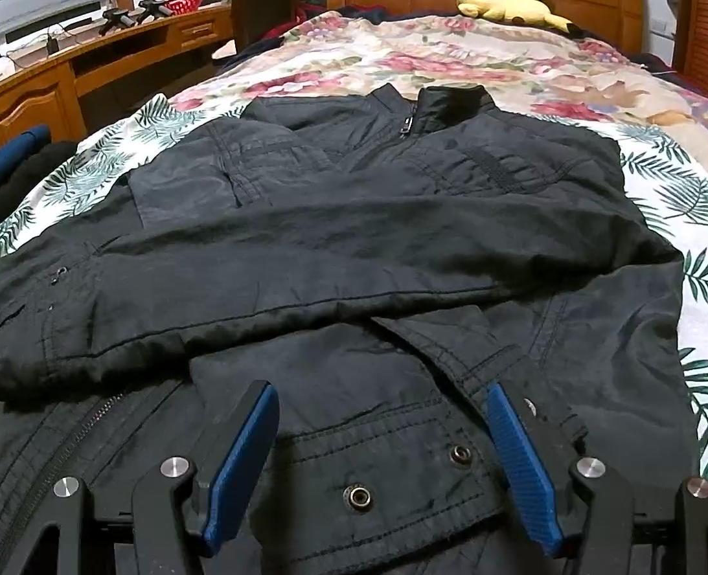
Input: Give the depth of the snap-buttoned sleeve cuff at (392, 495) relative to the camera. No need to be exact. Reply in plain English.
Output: 5 inches from the camera.
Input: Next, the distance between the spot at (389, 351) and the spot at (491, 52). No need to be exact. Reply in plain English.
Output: Straight line: 44 inches.
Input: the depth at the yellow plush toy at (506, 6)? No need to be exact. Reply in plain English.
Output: I'd estimate 45 inches.
